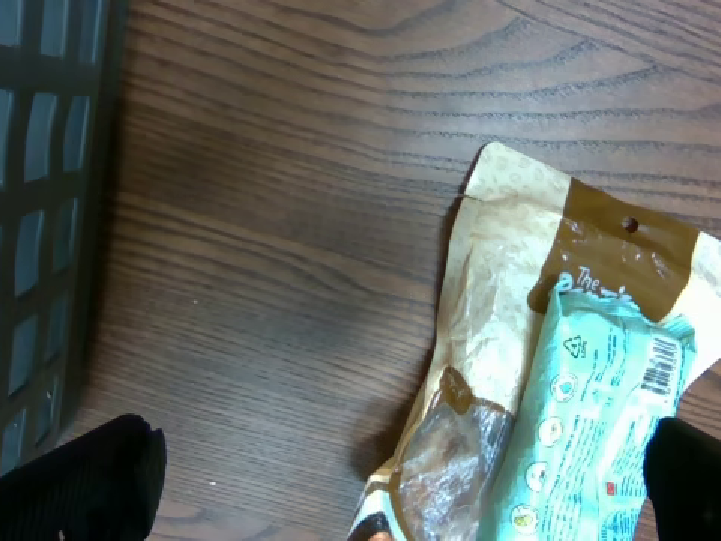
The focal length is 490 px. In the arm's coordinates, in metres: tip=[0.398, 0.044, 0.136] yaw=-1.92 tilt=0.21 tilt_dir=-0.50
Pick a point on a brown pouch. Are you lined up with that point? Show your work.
Brown pouch: pixel (547, 233)
Where the gripper would land: (377, 268)
Gap right in the image ≈ 0.073 m
Gap up in the image ≈ 0.020 m
Image right, in the arm's axes = (cos(yaw), sin(yaw)) = (cos(-1.92), sin(-1.92)) = (-0.342, -0.940)
Image up, in the arm's axes = (-sin(yaw), cos(yaw)) = (0.940, -0.342)
Move = gap right × image right + gap up × image up = 0.073 × (-0.342, -0.940) + 0.020 × (0.940, -0.342) = (-0.006, -0.075) m
Goal = tip + move = (0.398, 0.044) + (-0.006, -0.075) = (0.392, -0.031) m
Distance to move = √((-0.006)² + (-0.075)²) = 0.075 m
Lined up (within 0.02 m)? 0.075 ≥ 0.02, so no
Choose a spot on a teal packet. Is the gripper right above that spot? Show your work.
Teal packet: pixel (612, 359)
Where the gripper would land: (377, 268)
Gap right in the image ≈ 0.098 m
Gap up in the image ≈ -0.029 m
Image right, in the arm's axes = (cos(yaw), sin(yaw)) = (cos(-1.92), sin(-1.92)) = (-0.342, -0.940)
Image up, in the arm's axes = (-sin(yaw), cos(yaw)) = (0.940, -0.342)
Move = gap right × image right + gap up × image up = 0.098 × (-0.342, -0.940) + (-0.029) × (0.940, -0.342) = (-0.061, -0.082) m
Goal = tip + move = (0.398, 0.044) + (-0.061, -0.082) = (0.337, -0.038) m
Distance to move = √((-0.061)² + (-0.082)²) = 0.102 m
Lined up (within 0.02 m)? 0.102 ≥ 0.02, so no
